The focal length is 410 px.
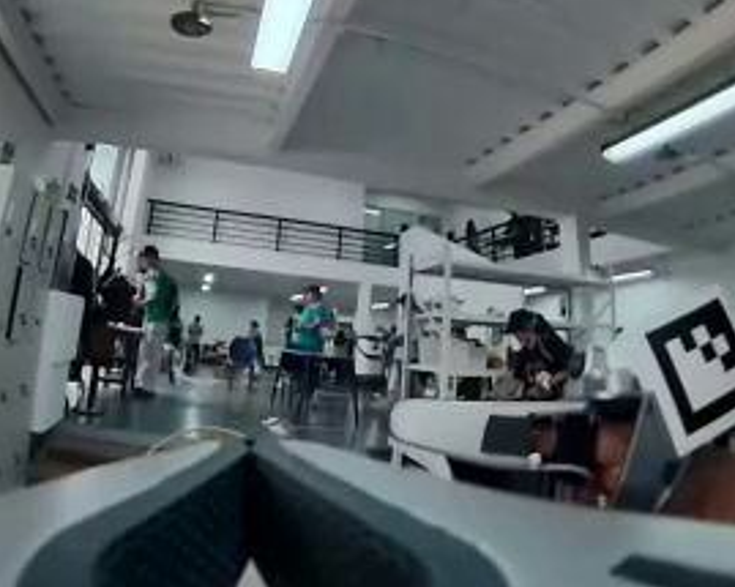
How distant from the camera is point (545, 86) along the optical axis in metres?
2.547

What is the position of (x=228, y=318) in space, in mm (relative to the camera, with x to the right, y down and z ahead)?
(-1618, 316, 4670)

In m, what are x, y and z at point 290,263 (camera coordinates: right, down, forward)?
(-0.840, -0.329, 4.536)

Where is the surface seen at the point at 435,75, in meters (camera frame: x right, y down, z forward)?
(0.486, -1.366, 2.458)

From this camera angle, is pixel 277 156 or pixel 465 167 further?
pixel 465 167

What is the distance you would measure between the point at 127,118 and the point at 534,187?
12.712ft

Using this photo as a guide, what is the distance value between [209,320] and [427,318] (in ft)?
8.535

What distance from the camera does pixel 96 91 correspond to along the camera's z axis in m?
2.375

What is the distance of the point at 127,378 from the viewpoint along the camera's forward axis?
3.823 metres

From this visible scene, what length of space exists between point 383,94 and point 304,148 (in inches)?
35.31

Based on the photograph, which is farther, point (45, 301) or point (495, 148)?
point (495, 148)

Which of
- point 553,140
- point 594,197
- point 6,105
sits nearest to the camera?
point 6,105

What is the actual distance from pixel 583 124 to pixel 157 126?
10.362 feet

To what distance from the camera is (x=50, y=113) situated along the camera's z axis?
2276 mm

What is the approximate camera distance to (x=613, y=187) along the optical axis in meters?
4.091

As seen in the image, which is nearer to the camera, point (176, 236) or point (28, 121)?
point (28, 121)

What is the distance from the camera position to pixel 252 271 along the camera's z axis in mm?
4494

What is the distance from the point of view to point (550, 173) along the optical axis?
3.814m

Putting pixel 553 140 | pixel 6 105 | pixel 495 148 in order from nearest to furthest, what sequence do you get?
pixel 6 105, pixel 553 140, pixel 495 148

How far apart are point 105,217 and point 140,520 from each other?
178.50 inches

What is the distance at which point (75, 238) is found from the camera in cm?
251.4

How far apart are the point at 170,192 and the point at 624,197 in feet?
16.103

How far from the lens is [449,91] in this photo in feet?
8.647
